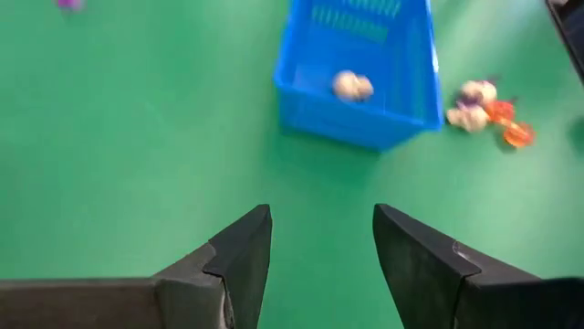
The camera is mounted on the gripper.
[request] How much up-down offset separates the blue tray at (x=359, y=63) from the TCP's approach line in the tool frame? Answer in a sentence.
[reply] The tool-frame vertical offset from the gripper line to the blue tray at (x=359, y=63) comes out to 5.2 cm up.
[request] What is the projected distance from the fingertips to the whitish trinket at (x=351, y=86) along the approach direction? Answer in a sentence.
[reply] The whitish trinket at (x=351, y=86) lies ahead of the gripper tips, along the gripper axis, by 14.8 cm.
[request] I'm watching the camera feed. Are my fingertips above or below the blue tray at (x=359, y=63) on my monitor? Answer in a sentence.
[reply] In the image, the fingertips are below the blue tray at (x=359, y=63).
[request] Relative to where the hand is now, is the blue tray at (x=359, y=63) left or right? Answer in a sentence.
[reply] To line up with the blue tray at (x=359, y=63), the gripper must shift right.
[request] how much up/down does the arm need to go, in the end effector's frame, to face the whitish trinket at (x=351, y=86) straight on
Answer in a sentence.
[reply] In the tool frame, the up-or-down offset from the tool line to the whitish trinket at (x=351, y=86) is 3.5 cm up.
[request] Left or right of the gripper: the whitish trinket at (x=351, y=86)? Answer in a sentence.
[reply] Horizontally, the whitish trinket at (x=351, y=86) is offset from the gripper to the right.
